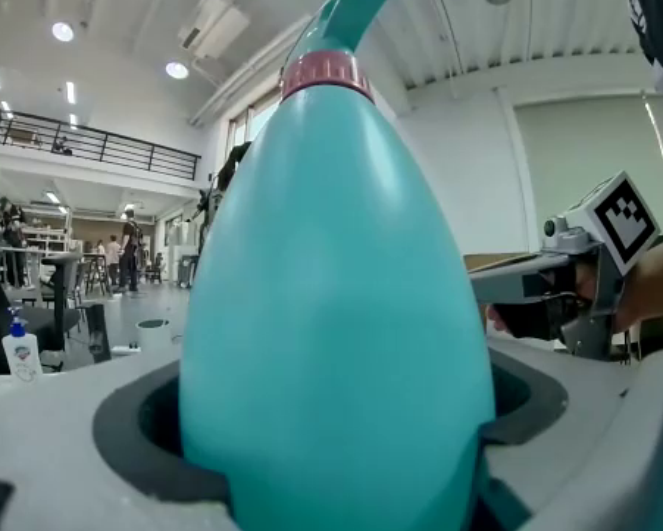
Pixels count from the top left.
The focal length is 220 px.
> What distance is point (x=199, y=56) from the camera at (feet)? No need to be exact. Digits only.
10
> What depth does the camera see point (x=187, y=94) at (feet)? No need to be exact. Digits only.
14
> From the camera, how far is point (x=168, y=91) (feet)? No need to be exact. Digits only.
13
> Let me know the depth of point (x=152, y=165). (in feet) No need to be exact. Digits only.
14
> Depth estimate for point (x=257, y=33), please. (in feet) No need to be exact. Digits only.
9
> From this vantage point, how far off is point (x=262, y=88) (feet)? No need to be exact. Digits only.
12
